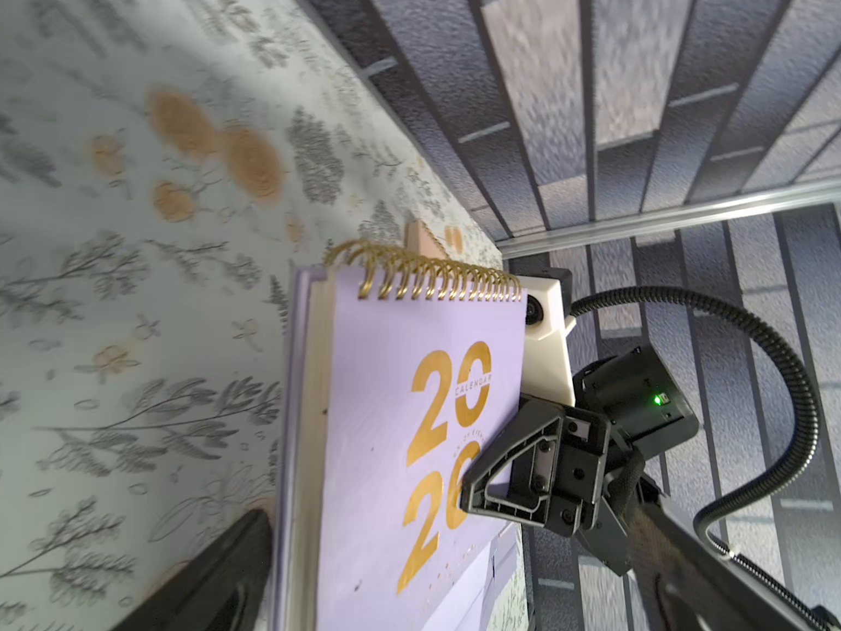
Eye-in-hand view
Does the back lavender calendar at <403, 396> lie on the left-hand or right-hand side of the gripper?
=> In this image, the back lavender calendar at <403, 396> sits on the gripper's left.
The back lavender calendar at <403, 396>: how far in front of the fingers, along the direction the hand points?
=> The remaining forward travel before the fingers are even with the back lavender calendar at <403, 396> is 35 mm.
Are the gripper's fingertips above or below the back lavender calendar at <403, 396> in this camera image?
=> In the camera image, the gripper's fingertips are below the back lavender calendar at <403, 396>.
